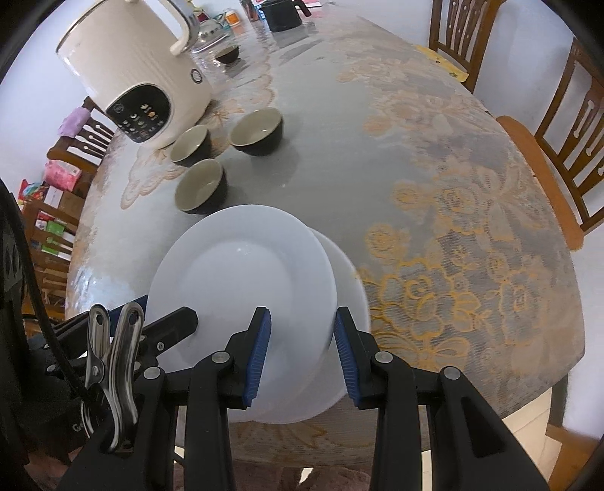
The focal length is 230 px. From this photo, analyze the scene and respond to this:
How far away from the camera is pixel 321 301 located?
11.8cm

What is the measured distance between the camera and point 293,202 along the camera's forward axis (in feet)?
0.659

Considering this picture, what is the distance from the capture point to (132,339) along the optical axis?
66 millimetres

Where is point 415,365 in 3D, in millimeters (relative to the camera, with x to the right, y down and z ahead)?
(78, 77, 134)

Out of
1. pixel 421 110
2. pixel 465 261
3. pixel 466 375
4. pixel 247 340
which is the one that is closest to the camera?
pixel 247 340

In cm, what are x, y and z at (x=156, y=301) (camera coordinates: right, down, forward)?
(-11.3, 3.7, 15.1)

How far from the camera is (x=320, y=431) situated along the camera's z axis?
134mm

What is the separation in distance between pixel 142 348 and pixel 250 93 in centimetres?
36.0

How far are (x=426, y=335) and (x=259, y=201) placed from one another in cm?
18.1

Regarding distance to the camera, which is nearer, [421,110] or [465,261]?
[465,261]

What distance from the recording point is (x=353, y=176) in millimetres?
193

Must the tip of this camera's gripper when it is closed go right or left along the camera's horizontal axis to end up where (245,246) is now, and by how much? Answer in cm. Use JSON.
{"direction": "left", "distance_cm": 3.8}

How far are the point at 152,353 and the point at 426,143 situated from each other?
271 millimetres

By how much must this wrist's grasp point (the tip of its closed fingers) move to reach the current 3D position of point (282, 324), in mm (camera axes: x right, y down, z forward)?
(-12, 2, -6)

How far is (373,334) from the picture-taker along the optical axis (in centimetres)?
15.0

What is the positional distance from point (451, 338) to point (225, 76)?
0.538m

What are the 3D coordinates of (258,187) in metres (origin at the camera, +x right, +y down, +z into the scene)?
(-0.044, -0.065, 0.218)

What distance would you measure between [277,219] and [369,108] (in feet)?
0.602

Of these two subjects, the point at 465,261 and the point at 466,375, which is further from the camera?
the point at 465,261

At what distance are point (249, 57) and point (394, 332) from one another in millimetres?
556

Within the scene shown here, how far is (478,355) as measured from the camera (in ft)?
0.394

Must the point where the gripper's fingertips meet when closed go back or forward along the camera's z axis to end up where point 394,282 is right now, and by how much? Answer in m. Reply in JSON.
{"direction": "forward", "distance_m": 0.028}

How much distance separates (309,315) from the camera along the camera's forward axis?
0.118 meters

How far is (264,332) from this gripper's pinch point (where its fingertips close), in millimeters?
35

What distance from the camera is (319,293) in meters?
0.120

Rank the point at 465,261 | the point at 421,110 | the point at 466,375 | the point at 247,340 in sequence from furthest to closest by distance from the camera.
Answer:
the point at 421,110
the point at 465,261
the point at 466,375
the point at 247,340
